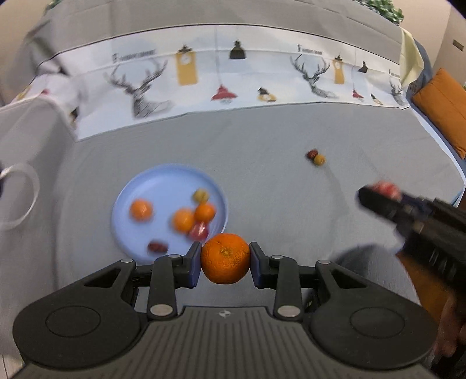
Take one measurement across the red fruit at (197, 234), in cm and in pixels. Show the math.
True span ~ 3.2 cm
Edges: (193, 240), (206, 224)
Apparent span = sqrt((206 - 193)**2 + (240 - 224)**2) = 21 px
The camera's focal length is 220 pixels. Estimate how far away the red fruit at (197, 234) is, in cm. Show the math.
Distance = focal length * true span / apparent span = 220 * 3.2 / 21 = 33.5 cm
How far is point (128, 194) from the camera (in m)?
0.37
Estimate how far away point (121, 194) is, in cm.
35.6
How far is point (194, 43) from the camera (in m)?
0.53
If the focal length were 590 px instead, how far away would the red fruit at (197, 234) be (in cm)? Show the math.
Distance = focal length * true span / apparent span = 590 * 3.2 / 21 = 89.9 cm
